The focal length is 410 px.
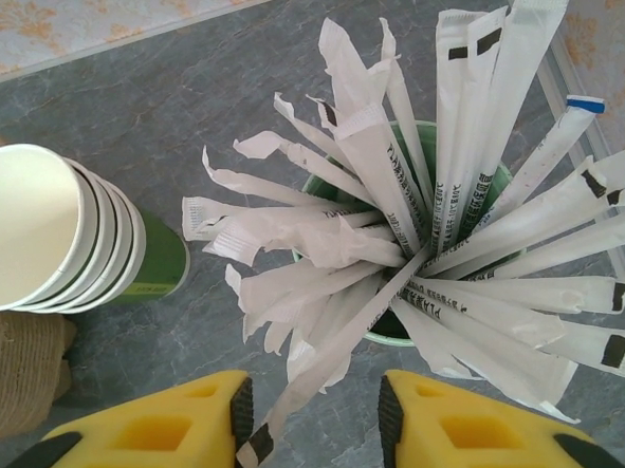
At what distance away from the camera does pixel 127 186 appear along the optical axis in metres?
0.387

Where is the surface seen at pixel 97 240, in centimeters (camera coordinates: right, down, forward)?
(-11.5, 0.3, 22.2)

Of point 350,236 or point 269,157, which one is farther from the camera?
point 269,157

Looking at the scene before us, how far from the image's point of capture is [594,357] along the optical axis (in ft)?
0.394

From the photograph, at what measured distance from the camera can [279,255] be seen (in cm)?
35.4

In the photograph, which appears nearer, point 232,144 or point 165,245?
point 165,245

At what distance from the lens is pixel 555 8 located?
0.399ft

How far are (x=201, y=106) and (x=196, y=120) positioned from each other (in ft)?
0.052

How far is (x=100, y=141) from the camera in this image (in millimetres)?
401

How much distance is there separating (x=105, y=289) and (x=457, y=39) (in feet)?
0.754

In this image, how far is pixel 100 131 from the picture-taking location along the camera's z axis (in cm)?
40.3

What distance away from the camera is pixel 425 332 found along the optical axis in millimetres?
156

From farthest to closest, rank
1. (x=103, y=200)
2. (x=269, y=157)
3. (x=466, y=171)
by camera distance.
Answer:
(x=269, y=157) > (x=103, y=200) > (x=466, y=171)

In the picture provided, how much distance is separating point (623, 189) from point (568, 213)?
0.057ft

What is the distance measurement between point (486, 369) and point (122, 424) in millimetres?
108

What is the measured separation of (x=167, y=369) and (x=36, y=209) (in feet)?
0.599

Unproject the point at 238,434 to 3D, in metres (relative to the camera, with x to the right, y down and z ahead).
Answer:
(-0.015, 0.042, 0.086)

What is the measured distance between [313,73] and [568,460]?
37.7cm

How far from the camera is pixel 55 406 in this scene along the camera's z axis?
35.4 cm

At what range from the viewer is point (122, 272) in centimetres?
25.1

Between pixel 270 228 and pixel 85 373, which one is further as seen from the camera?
pixel 85 373

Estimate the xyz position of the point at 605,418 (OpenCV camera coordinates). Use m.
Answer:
(0.213, 0.135, 0.297)

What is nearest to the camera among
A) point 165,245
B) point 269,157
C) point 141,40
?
point 165,245
